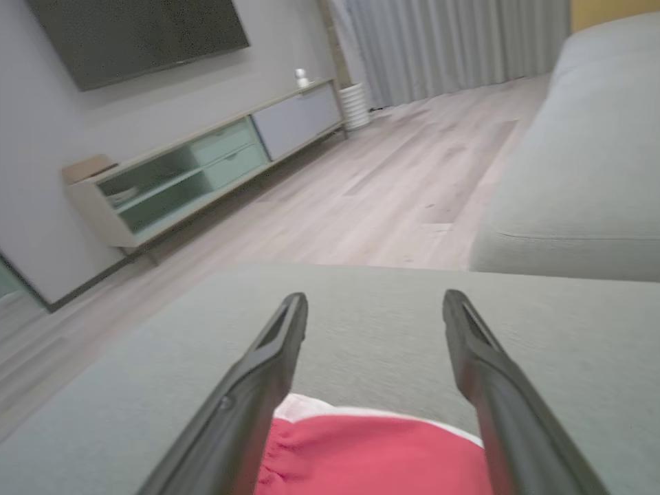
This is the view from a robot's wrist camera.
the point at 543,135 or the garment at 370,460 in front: The garment at 370,460
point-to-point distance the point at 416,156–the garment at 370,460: 198.5 cm
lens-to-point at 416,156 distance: 197.7 cm
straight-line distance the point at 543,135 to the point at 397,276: 50.0 cm
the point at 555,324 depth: 23.9 cm
